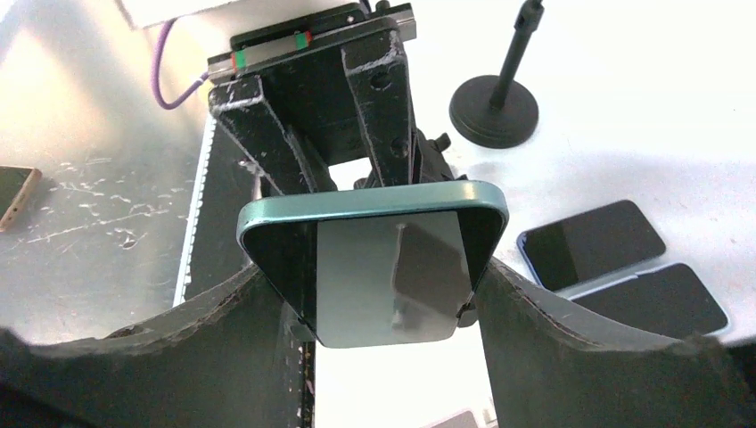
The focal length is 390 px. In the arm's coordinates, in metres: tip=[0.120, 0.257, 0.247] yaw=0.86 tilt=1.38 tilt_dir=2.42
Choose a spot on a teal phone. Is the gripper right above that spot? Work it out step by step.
Teal phone: pixel (371, 256)
Going straight down, the gripper lands at: (379, 355)
Error right in the picture ≈ -0.002 m
Error up in the picture ≈ -0.015 m, ignoring height (the point only appears above the landing spot because of the viewpoint)
Picture right, in the arm's axes = (cos(yaw), sin(yaw)) = (cos(0.86), sin(0.86)) = (0.652, 0.758)
Picture up, in the arm's axes = (-sin(yaw), cos(yaw)) = (-0.758, 0.652)
Move = error right * picture right + error up * picture up = -0.002 * (0.652, 0.758) + (-0.015) * (-0.758, 0.652) = (0.010, -0.011) m
New position = tip + move = (0.120, 0.257) + (0.010, -0.011) = (0.130, 0.246) m
Length of the move = sqrt(0.010^2 + (-0.011)^2) = 0.015 m
Lined up (within 0.02 m)? 0.015 < 0.02, so yes
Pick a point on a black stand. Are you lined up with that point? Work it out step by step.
Black stand: pixel (497, 122)
Going straight down, the gripper lands at: (379, 355)
Error right in the picture ≈ 0.147 m
Error up in the picture ≈ 0.269 m
Picture right, in the arm's axes = (cos(yaw), sin(yaw)) = (cos(0.86), sin(0.86)) = (0.652, 0.758)
Picture up, in the arm's axes = (-sin(yaw), cos(yaw)) = (-0.758, 0.652)
Move = error right * picture right + error up * picture up = 0.147 * (0.652, 0.758) + 0.269 * (-0.758, 0.652) = (-0.108, 0.287) m
New position = tip + move = (0.120, 0.257) + (-0.108, 0.287) = (0.012, 0.544) m
Length of the move = sqrt((-0.108)^2 + 0.287^2) = 0.307 m
Lined up (within 0.02 m)? 0.307 >= 0.02, so no
